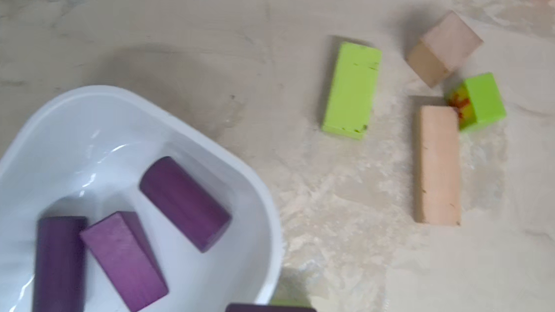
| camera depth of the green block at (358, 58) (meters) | 0.233 |
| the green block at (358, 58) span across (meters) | 0.029 |
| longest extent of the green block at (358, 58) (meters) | 0.062 |
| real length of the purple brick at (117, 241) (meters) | 0.061 |
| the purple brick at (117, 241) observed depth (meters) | 0.216 |
